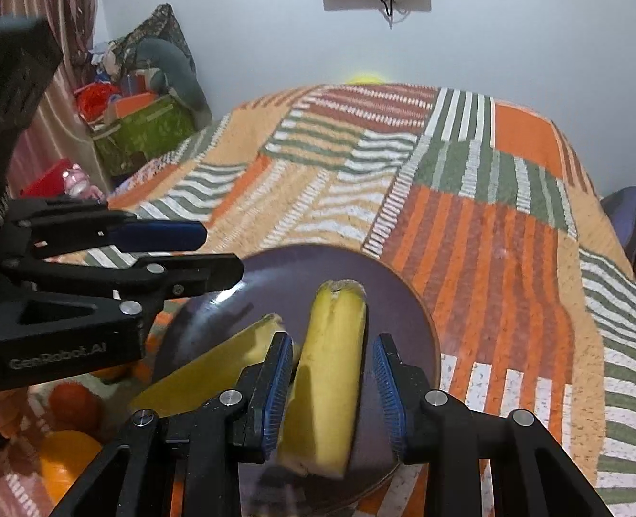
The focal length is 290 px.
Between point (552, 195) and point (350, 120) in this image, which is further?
point (350, 120)

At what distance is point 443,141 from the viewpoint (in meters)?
0.348

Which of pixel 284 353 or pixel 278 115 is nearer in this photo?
pixel 284 353

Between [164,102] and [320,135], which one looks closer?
[320,135]

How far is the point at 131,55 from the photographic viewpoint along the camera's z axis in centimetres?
103.5

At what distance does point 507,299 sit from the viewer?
0.592ft

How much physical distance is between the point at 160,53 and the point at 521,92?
1.620 m

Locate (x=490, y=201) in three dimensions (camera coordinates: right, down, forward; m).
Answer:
(0.176, -0.060, 0.262)

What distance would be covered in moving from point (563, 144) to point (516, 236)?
0.959ft

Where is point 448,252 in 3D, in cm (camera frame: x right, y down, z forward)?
(11.3, -0.6, 23.8)

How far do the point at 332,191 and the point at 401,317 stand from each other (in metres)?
0.195

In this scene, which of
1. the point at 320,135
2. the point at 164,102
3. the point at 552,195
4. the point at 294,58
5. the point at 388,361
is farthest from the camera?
the point at 164,102

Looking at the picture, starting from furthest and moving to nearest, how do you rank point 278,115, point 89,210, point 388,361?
1. point 278,115
2. point 89,210
3. point 388,361

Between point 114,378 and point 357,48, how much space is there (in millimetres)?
1245

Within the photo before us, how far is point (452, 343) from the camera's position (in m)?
0.170

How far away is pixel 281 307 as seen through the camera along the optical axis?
0.205 meters

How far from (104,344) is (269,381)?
0.052 m

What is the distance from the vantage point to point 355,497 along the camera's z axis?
0.105m

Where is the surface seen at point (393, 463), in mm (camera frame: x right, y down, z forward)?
(36, 98, 113)

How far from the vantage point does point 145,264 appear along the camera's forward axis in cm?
10.1

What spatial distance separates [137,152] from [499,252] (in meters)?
1.213

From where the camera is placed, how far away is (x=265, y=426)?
0.070m

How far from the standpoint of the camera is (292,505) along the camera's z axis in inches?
4.27
